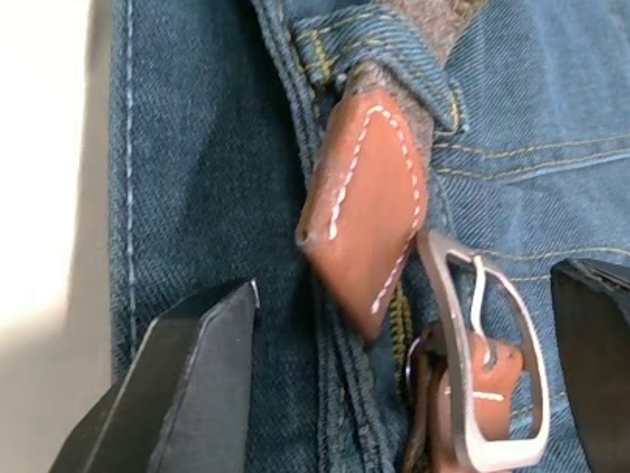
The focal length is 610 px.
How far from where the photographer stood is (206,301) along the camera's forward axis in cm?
9.1

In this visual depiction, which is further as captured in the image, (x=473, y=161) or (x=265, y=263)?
(x=473, y=161)

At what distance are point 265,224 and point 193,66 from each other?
0.111 feet

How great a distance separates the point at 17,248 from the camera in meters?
0.105

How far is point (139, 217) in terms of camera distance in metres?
0.106

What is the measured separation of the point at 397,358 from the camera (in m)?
0.112

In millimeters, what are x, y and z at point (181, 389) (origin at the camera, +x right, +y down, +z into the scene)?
(-15, 17, 68)

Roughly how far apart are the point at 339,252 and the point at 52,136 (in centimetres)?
5.6

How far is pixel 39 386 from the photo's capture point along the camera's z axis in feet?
0.328

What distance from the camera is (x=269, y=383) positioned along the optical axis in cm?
10.5

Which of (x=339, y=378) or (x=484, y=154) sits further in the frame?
(x=484, y=154)

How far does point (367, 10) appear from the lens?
0.114 metres

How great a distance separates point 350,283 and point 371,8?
52mm

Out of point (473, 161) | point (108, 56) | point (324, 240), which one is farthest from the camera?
point (473, 161)

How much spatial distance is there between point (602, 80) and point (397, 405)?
7.95 inches

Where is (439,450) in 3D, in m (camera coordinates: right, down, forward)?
(0.020, 0.035, 0.098)

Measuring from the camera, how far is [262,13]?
12.0cm

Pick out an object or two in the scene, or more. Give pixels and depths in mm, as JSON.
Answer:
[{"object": "silver buckle", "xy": [483, 358], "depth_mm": 105}]
